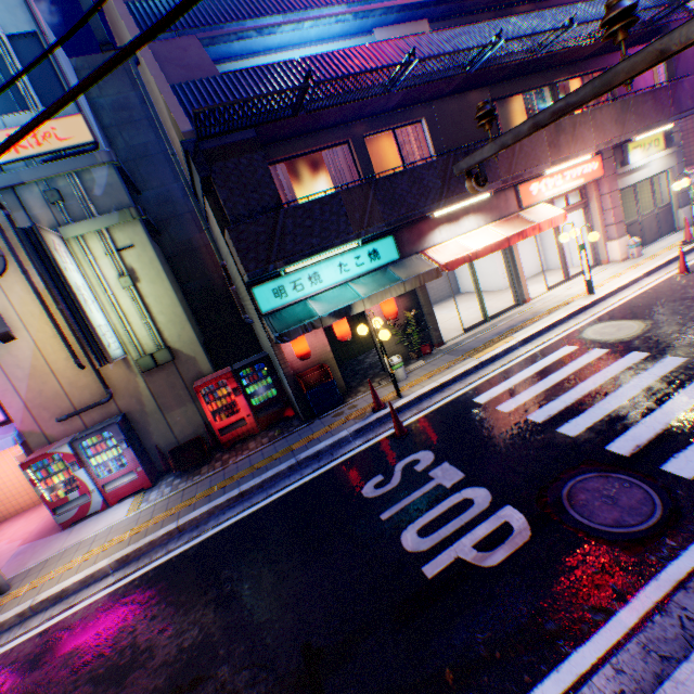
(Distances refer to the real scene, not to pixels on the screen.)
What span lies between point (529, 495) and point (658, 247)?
548 inches

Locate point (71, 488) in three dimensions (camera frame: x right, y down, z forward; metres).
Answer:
(-7.19, 3.69, 9.04)

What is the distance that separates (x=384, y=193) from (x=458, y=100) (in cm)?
489

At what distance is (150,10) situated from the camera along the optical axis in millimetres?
9180

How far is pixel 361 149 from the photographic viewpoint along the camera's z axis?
9945 millimetres

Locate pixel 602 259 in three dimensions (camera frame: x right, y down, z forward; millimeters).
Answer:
(10171, -3477, 13820)

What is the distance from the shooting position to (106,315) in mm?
9617

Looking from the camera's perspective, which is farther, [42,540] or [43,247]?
[42,540]

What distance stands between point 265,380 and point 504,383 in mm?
6619

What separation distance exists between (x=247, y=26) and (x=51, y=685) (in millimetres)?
14257

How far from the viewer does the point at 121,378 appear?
32.5ft

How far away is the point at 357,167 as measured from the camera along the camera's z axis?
33.1 ft

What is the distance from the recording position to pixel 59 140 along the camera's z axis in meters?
8.62

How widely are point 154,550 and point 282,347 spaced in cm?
557

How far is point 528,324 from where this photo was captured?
35.3 ft

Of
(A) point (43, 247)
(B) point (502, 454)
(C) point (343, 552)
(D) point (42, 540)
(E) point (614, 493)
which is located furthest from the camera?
(D) point (42, 540)

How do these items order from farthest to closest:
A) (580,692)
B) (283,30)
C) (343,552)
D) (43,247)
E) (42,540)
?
1. (283,30)
2. (42,540)
3. (43,247)
4. (343,552)
5. (580,692)

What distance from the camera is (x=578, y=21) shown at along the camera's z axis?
1112 centimetres

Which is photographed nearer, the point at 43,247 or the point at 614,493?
the point at 614,493

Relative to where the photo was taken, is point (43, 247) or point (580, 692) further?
point (43, 247)

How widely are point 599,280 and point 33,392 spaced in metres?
17.9

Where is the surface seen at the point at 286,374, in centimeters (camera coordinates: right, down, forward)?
(-169, 78, 973)

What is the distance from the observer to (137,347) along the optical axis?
9.95 metres
